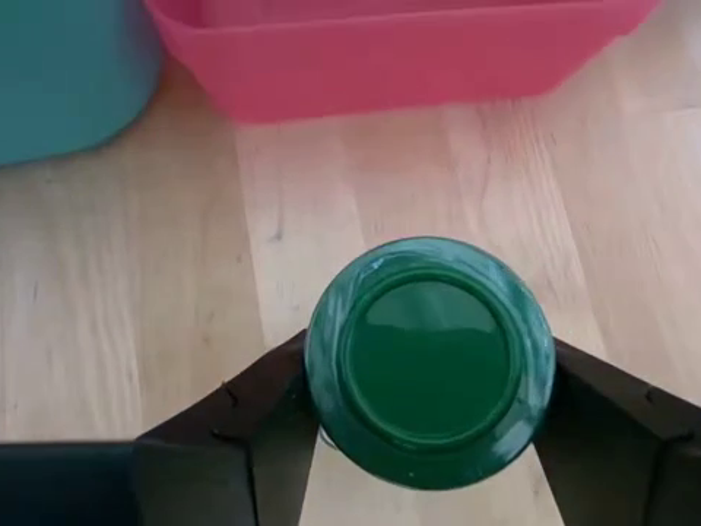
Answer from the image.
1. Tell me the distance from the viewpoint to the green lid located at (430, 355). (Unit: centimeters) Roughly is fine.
Looks like 8 cm.
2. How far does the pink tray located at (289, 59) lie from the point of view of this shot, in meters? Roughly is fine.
I'd estimate 0.16 m.
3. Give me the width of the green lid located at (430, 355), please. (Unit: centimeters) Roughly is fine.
I'd estimate 4 cm.
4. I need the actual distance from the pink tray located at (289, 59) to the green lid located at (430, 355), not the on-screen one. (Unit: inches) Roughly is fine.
5 in or so.
